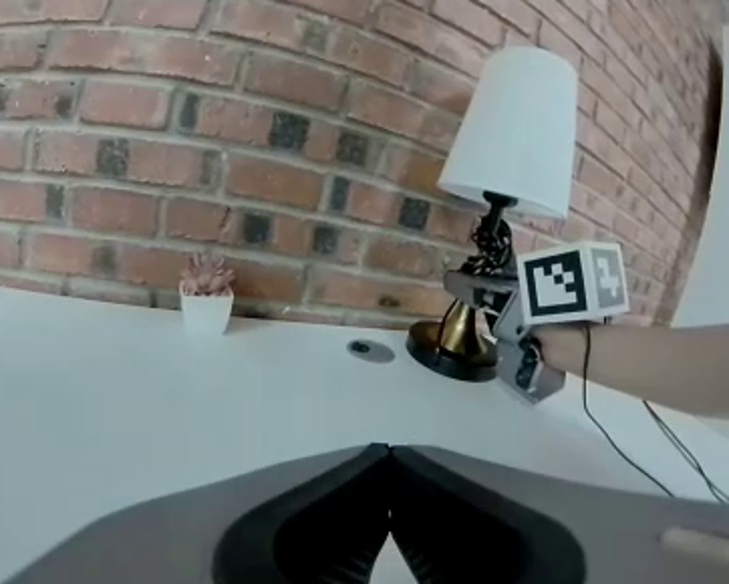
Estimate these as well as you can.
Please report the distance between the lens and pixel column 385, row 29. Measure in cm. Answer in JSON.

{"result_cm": 30.8}

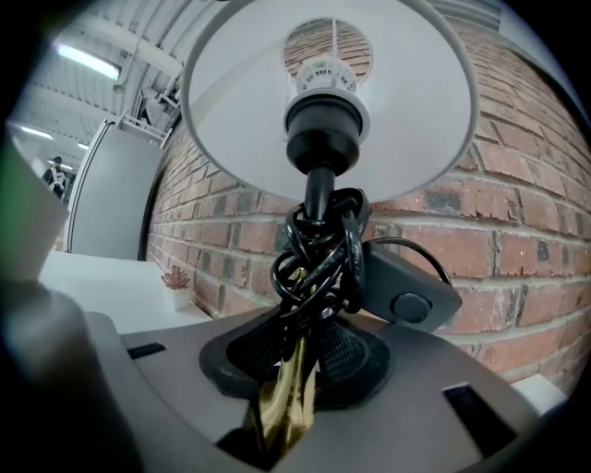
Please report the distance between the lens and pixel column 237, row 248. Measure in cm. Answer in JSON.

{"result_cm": 21.9}

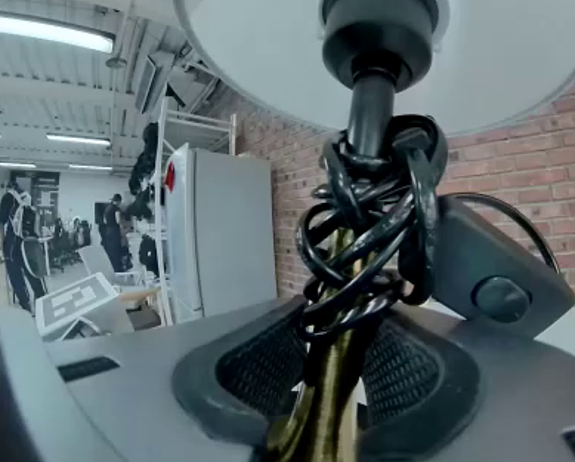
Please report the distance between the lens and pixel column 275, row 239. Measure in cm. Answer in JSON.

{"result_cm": 157.6}

